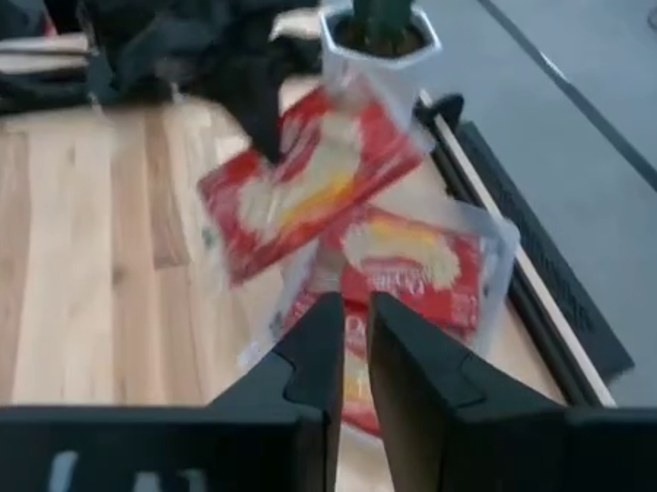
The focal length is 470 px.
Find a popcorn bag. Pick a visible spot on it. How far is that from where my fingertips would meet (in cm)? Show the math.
Where the fingertips would meet: at (358, 313), depth ≈ 10.9 cm
Popcorn bag: at (272, 206), depth ≈ 34.6 cm
Forward = object depth − fingertip depth = 34.6 − 10.9 = 23.7 cm
Right of the fingertips ≈ -4.0 cm
Down from the fingertips ≈ -3.8 cm
Total distance = √(forward² + right² + down²) = √(23.7² + (-4.0)² + (-3.8)²) = 24.3 cm
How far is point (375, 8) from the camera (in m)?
0.501
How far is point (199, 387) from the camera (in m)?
0.433
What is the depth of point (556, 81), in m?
2.379
